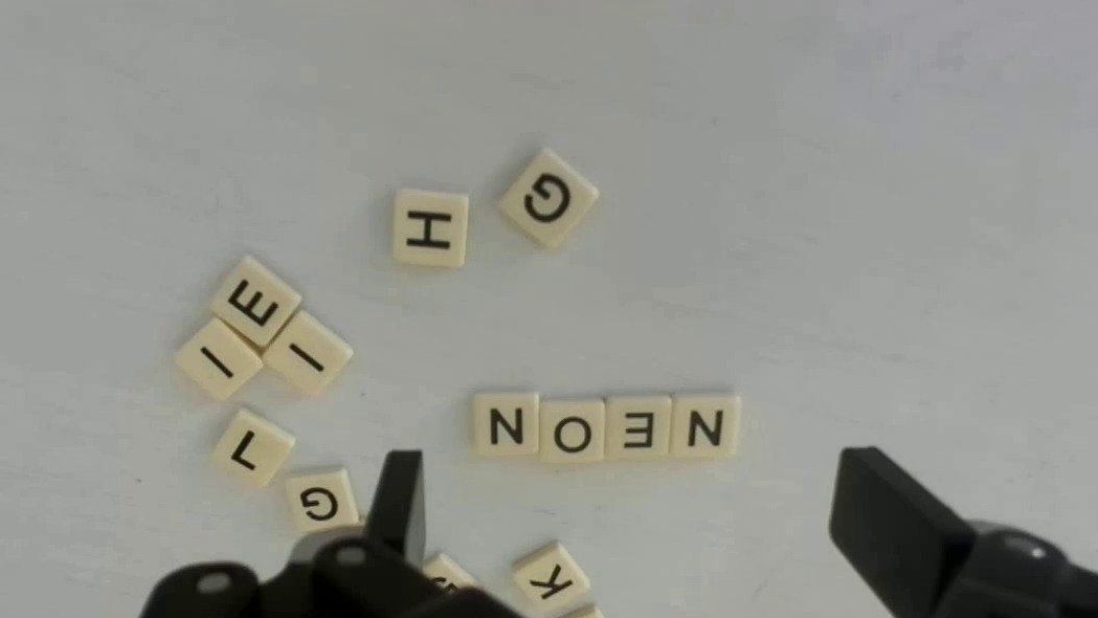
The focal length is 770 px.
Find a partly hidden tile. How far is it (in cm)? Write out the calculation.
Position in the image: (217, 356)
Edges: (193, 335), (242, 384)
Size in the image = √((242 − 193)² + (384 − 335)²) = 69 px
True size ≈ 1.8 cm
Distance from the camera = focal length × true size ÷ size in the image = 770 × 1.8 ÷ 69 = 20.1 cm
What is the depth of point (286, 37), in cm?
18.1
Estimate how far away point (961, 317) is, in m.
0.208
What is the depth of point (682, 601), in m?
0.247
